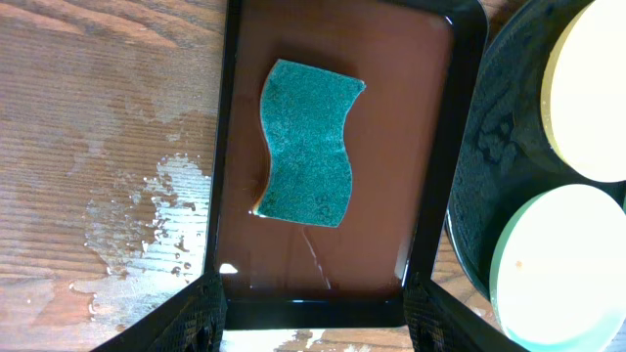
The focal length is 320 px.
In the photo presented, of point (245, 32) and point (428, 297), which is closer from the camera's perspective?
point (428, 297)

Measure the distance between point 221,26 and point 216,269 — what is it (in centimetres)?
19.0

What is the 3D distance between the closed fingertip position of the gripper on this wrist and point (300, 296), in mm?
205

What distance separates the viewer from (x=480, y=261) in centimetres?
32.2

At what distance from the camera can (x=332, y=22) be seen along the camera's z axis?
0.801 ft

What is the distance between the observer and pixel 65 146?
0.743ft

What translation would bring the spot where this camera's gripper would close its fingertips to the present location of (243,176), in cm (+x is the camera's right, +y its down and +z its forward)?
(-5.7, -3.4, 15.6)

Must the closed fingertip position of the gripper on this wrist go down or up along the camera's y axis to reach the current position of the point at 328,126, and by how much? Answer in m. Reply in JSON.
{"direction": "up", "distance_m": 0.071}

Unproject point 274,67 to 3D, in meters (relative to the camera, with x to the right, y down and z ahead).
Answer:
(-0.029, -0.075, 0.219)

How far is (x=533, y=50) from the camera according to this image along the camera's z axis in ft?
0.945

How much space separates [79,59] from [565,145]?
1.383 feet

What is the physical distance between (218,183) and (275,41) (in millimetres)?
115

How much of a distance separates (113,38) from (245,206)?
0.152m

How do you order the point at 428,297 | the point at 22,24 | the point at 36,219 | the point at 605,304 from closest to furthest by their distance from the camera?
the point at 428,297 → the point at 22,24 → the point at 36,219 → the point at 605,304

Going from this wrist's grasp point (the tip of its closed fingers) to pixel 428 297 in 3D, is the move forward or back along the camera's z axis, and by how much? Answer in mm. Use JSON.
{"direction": "back", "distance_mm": 18}

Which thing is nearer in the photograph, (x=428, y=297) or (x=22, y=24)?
(x=428, y=297)

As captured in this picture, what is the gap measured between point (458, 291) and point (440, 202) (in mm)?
128

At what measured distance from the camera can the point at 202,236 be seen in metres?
0.261

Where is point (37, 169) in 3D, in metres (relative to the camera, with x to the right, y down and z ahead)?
(-0.200, -0.005, 0.225)

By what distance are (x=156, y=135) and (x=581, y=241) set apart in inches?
16.51

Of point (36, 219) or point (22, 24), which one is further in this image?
point (36, 219)

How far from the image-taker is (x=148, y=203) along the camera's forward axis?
0.811ft

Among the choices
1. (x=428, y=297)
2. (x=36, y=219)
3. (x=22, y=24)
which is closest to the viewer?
(x=428, y=297)

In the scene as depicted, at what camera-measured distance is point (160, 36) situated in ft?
0.741

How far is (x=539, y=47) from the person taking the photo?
0.289 meters

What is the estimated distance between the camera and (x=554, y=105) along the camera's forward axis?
0.964 ft

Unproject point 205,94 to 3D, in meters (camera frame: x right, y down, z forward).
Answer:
(-0.083, -0.062, 0.240)
